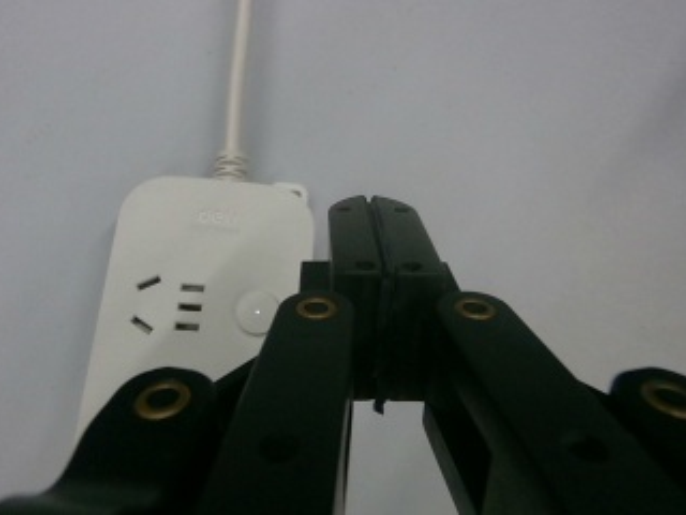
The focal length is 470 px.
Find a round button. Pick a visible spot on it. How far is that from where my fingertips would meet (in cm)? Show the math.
Where the fingertips would meet: pixel (378, 266), depth ≈ 11.2 cm
Round button: pixel (251, 312), depth ≈ 15.6 cm
Ahead = object depth - fingertip depth = 15.6 - 11.2 = 4.4 cm
Right of the fingertips ≈ -3.8 cm
Down from the fingertips ≈ 1.6 cm
Total distance = √(ahead² + right² + down²) = √(4.4² + (-3.8)² + 1.6²) = 6.0 cm
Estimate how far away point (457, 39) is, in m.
0.238
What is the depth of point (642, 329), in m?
0.203
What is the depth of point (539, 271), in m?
0.206
